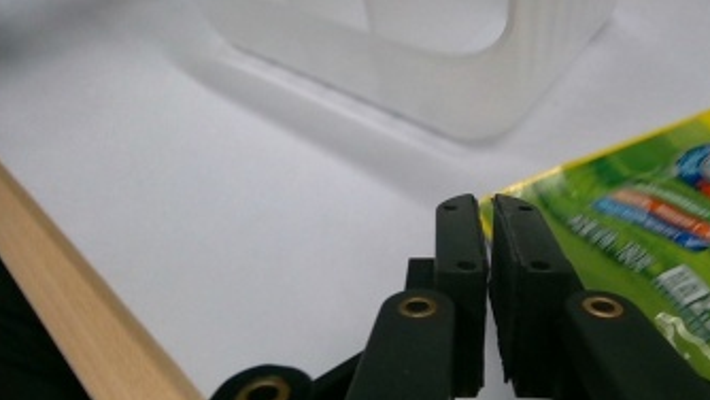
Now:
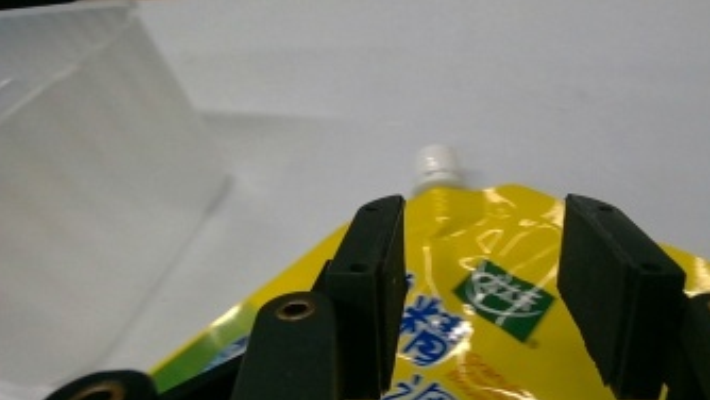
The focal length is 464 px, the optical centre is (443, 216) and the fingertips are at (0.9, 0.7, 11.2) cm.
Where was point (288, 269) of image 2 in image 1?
[701, 113]
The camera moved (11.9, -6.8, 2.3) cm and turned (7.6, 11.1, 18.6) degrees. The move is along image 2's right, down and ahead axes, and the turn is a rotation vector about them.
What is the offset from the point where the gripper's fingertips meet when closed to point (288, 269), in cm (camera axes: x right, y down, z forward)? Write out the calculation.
Same point in image 1: (701, 113)
Lens distortion: small
With the camera's turn undone = (701, 113) rotated by (-7.6, -11.1, -18.6) degrees = (558, 125)
Parallax in x = 558 - 288 = 270 px
Pixels from centre = 558 - 443 = 115 px
Depth = (focal length * move right - pixels from centre * move ahead) / parallax = (464 * 11.9 - 115 * 2.3) / 270 = (5521.6 - 264.5) / 270 = 5257.1 / 270 = 19.5 cm
Right of the camera = (x - centre x) * depth / focal length = (288 - 443) * 19.5 / 464 = -6.5 cm
Down from the camera = (y - centre y) * depth / focal length = (269 - 216) * 19.5 / 464 = 2.2 cm
From the fingertips = (right, down, depth) - fingertips = (-6.5, 2.2, 19.5) - (0.9, 0.7, 11.2) = (-7.4, 1.5, 8.3) cm
If I closed now, would that point be between the fingertips? no
